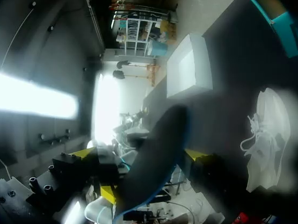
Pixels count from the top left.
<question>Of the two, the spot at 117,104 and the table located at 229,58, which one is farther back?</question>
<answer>That's the spot at 117,104.</answer>
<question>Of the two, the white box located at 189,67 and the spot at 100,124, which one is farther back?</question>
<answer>That's the spot at 100,124.</answer>
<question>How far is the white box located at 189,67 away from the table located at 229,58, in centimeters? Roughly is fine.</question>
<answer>Around 25 centimeters, point to point.</answer>
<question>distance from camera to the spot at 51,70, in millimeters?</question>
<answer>Roughly 1841 millimeters from the viewpoint.</answer>
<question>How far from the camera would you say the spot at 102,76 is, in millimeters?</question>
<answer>Close to 4352 millimeters.</answer>
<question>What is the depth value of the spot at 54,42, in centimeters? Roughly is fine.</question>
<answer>The depth is 158 centimeters.</answer>
